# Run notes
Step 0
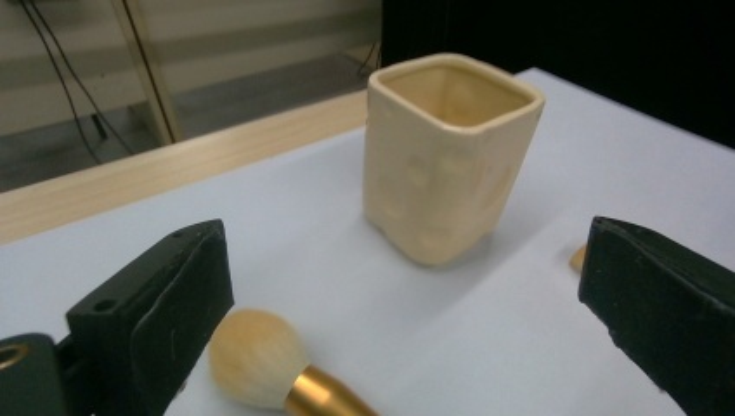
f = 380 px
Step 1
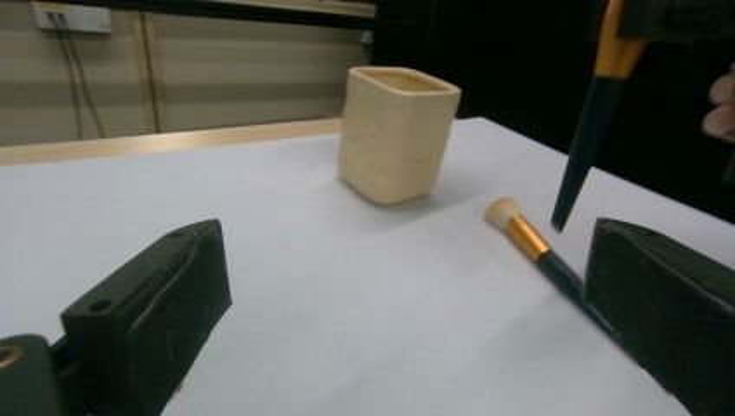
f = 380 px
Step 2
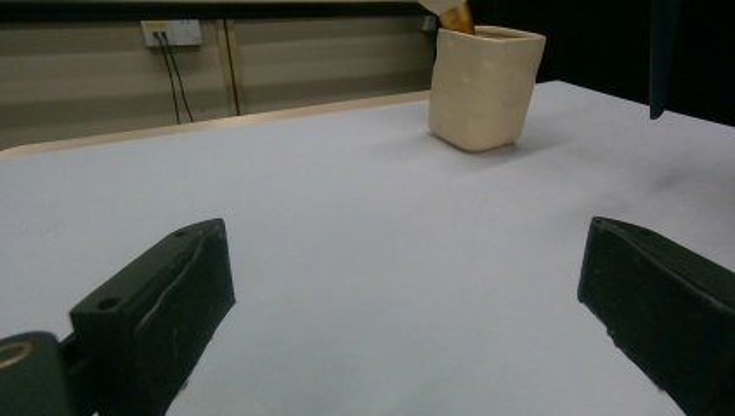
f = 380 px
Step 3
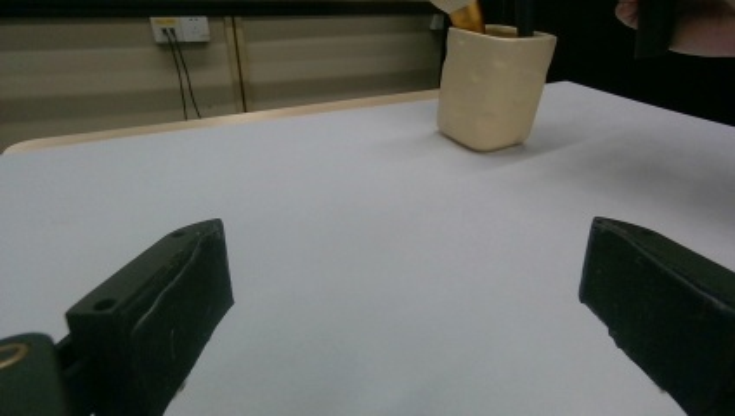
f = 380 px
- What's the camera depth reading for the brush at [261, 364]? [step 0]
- 167 millimeters
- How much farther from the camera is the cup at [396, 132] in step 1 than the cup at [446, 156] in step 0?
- 118 millimeters
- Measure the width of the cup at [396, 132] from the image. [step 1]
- 97 millimeters
